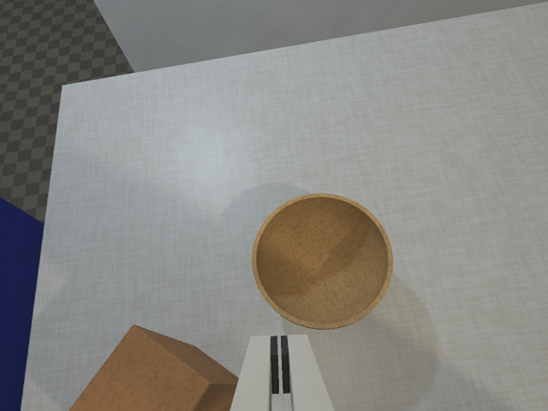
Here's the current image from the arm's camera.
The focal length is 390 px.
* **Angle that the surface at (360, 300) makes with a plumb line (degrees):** 30 degrees
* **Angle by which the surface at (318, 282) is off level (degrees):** 0 degrees
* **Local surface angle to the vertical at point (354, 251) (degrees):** 41 degrees
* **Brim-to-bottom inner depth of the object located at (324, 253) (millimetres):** 53 mm
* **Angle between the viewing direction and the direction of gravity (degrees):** 25 degrees
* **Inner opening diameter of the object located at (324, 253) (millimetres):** 97 mm
